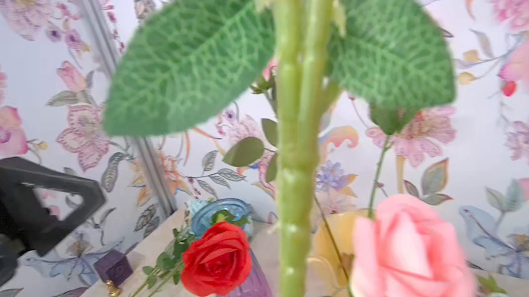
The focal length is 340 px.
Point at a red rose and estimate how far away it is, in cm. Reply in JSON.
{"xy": [218, 255], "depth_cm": 36.3}
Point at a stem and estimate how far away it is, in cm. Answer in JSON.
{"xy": [386, 146], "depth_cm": 62.0}
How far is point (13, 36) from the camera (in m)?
0.696
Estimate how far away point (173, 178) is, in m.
1.012
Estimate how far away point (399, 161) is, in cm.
64.2
